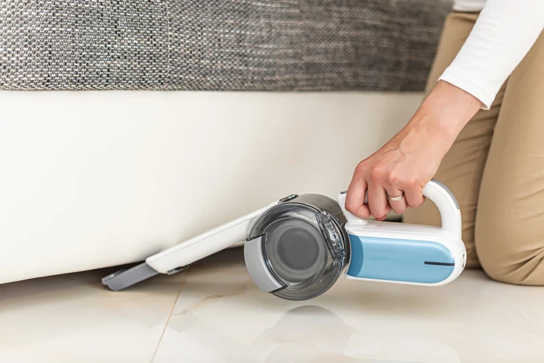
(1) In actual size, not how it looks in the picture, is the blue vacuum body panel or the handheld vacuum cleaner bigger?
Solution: handheld vacuum cleaner
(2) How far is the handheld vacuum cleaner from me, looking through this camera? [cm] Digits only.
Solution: 94.5
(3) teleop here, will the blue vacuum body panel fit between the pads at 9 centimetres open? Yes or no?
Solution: Yes
